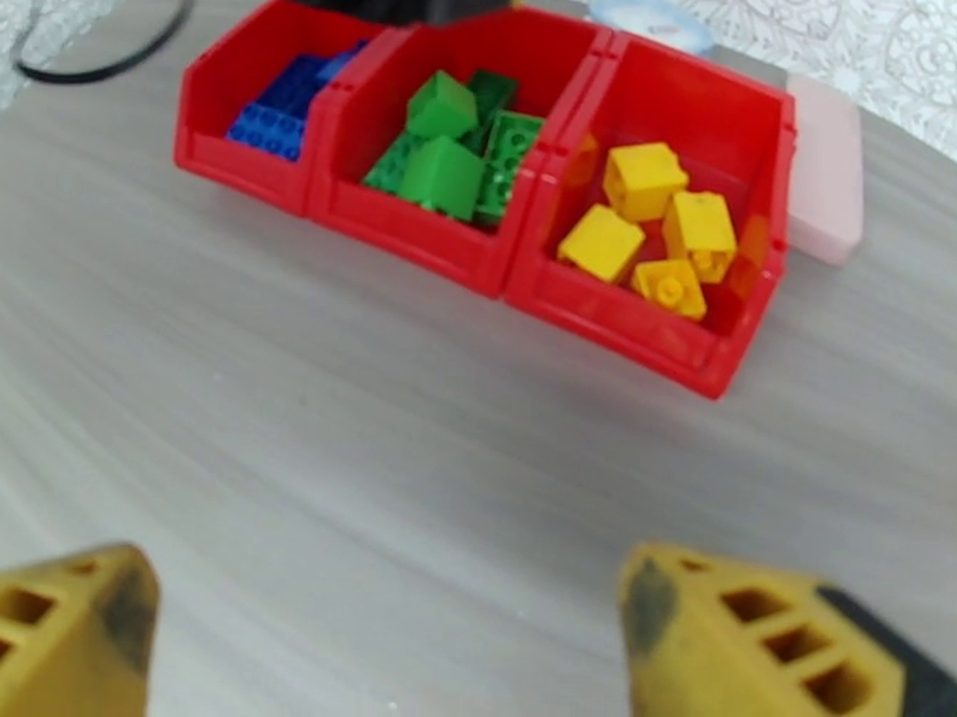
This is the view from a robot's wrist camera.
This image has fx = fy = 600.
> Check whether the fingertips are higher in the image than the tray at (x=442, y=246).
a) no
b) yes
a
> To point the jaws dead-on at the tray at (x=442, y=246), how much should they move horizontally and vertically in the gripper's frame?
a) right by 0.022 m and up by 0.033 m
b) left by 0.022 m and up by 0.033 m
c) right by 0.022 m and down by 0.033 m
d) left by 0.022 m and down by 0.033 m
c
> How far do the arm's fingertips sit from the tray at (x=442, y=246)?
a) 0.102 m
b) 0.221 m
b
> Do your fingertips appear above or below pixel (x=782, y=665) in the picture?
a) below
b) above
b
